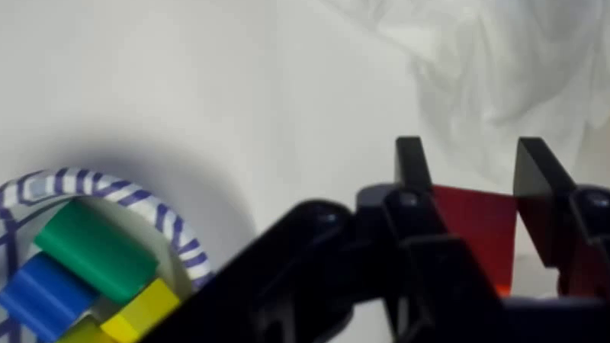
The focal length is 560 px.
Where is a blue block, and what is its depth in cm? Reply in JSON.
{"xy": [45, 298], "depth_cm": 29.5}
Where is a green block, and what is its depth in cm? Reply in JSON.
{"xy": [78, 238], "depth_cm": 29.7}
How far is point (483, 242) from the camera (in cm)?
15.6
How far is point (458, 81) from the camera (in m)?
0.281
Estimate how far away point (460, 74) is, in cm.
28.0
